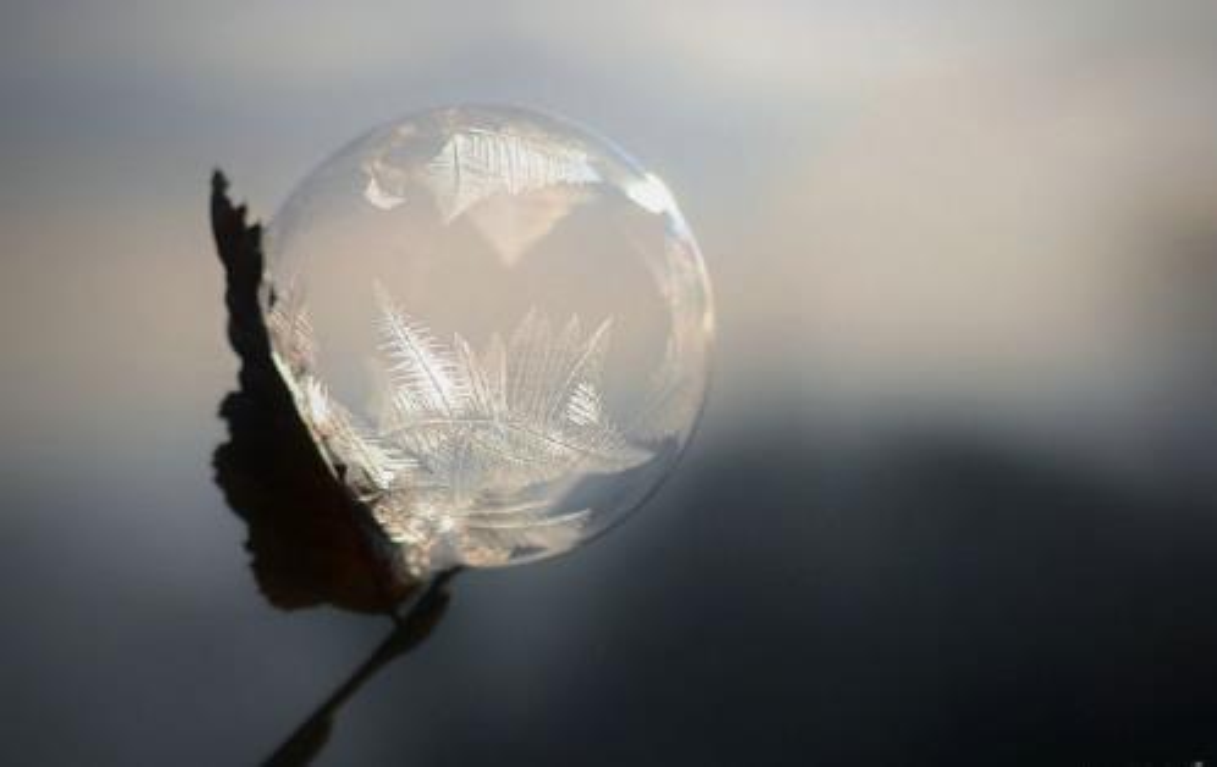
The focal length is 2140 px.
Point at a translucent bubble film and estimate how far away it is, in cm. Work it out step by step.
Position in the image: (489, 328)
Edge pixels: (382, 128), (597, 528)
Size in pixels = sqrt((597 - 382)**2 + (528 - 128)**2) = 454 px
Real size ~ 3.9 cm
Distance = focal length * real size / size in pixels = 2140 * 3.9 / 454 = 18.4 cm
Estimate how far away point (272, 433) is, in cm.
17.8
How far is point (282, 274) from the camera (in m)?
0.18
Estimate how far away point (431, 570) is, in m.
0.19
